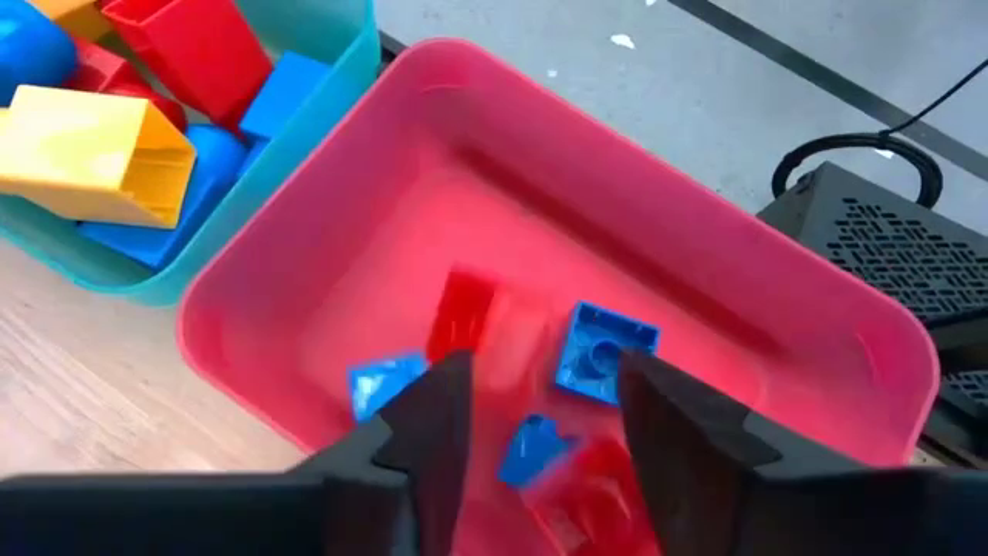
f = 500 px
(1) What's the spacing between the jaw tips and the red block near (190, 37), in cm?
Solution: About 16.0 centimeters.
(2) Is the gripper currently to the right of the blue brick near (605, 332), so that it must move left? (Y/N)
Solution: N.
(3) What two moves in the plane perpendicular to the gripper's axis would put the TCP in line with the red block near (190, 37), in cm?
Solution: Left 11.2 centimeters, up 7.3 centimeters.
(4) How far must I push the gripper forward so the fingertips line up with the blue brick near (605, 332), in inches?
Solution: About 2.7 inches.
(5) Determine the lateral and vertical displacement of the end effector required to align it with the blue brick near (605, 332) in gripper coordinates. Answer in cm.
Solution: Right 2.9 centimeters, down 2.6 centimeters.
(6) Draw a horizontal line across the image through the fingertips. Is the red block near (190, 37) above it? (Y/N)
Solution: Y.
